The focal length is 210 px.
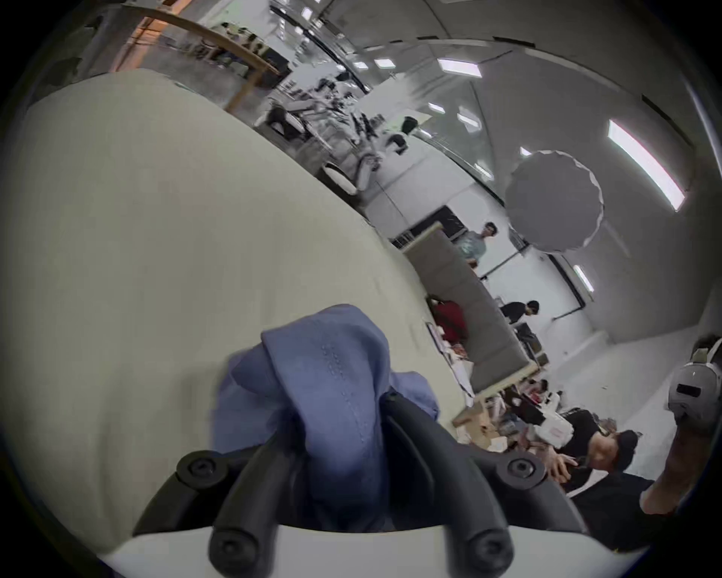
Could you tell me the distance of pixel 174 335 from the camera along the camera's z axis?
0.157 m

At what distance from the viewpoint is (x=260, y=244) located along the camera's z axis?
34.8 centimetres

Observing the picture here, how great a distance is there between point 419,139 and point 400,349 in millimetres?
4162

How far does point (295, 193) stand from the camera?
623 millimetres

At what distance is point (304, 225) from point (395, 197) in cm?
312.6

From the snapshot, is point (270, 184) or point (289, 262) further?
point (270, 184)

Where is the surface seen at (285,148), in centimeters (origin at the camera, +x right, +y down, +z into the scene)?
(-112.2, -210.0, 259.5)

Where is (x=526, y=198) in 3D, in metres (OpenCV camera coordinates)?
(1.282, -0.708, 1.235)

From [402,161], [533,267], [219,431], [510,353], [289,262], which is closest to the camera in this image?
[219,431]

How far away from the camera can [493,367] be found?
3.229ft

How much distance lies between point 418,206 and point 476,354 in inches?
99.86

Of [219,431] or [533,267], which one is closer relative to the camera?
[219,431]

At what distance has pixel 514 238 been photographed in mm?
5702

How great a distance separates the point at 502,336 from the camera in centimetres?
100.7

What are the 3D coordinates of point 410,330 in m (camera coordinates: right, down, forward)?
(0.174, 0.144, 0.741)

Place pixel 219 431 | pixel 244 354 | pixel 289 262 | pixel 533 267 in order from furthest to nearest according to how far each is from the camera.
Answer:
1. pixel 533 267
2. pixel 289 262
3. pixel 244 354
4. pixel 219 431

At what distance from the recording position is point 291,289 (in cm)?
35.4

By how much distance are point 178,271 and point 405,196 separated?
3.438 metres

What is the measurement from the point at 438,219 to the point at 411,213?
1.861 m

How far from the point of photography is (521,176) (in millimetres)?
1219

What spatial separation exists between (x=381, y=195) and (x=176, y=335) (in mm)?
3744

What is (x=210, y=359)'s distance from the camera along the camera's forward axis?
17.8cm

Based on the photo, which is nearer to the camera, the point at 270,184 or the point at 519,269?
the point at 270,184
